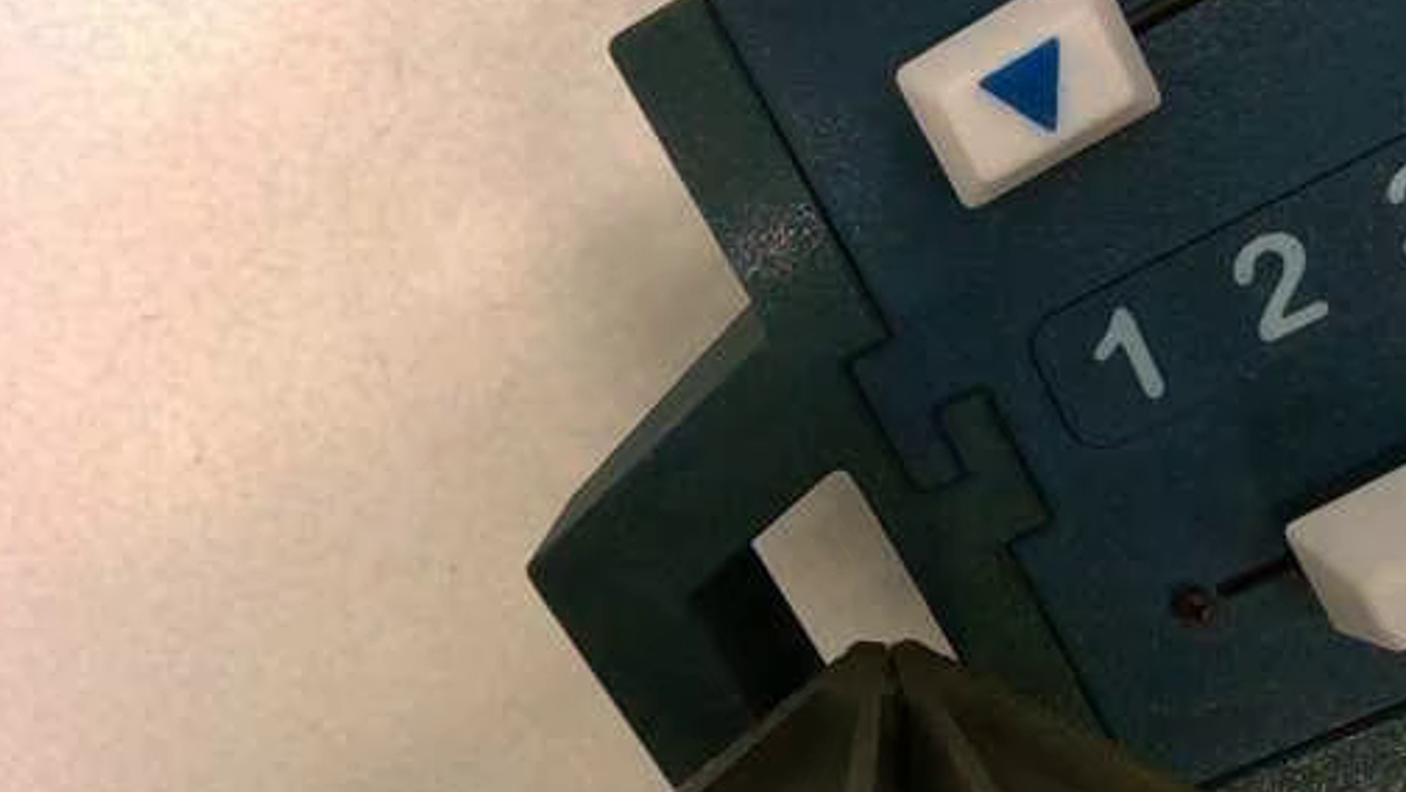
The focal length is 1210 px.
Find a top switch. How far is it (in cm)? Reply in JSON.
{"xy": [1033, 82], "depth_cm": 9.5}
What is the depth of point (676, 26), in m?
0.104
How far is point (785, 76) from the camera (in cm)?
10.5
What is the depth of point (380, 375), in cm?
21.5
